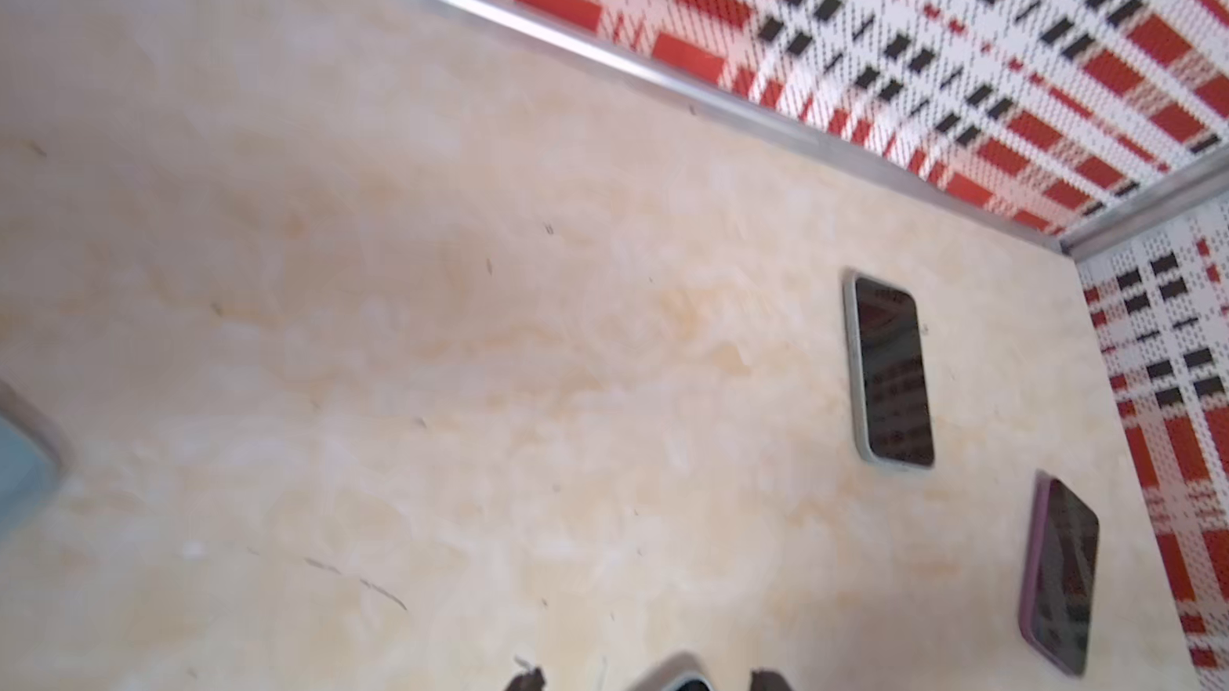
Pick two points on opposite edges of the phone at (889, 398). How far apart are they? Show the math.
Actual span ≈ 14.4 cm
Endpoints: (879, 281), (896, 464)
Apparent span = sqrt((896 - 879)^2 + (464 - 281)^2) = 184 px
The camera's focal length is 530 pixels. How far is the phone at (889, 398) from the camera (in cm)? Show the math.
Distance from the camera = focal length * actual span / apparent span = 530 * 14.4 / 184 = 41.5 cm
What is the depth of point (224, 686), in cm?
21.1
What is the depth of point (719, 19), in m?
0.43
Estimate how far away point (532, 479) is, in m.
0.29
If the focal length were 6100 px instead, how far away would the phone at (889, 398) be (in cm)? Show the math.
Distance from the camera = focal length * actual span / apparent span = 6100 * 14.4 / 184 = 477.4 cm
